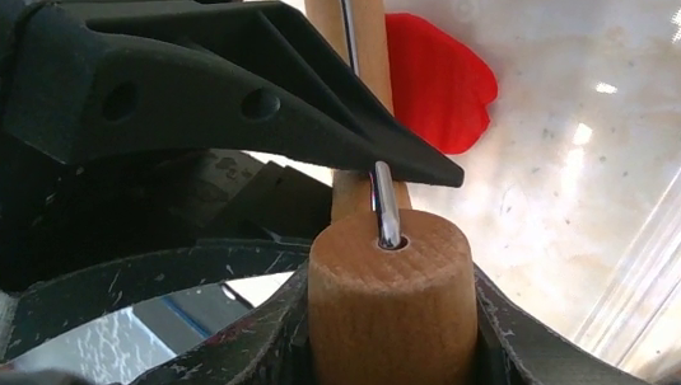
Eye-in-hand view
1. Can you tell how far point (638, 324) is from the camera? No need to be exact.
22 cm
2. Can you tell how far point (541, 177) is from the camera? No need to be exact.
23 cm
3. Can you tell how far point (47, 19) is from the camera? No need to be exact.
9 cm
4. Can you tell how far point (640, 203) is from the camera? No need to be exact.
20 cm
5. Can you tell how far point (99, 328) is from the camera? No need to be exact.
61 cm
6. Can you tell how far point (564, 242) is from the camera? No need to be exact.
23 cm
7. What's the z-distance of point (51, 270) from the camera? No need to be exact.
12 cm
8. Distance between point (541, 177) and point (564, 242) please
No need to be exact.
3 cm
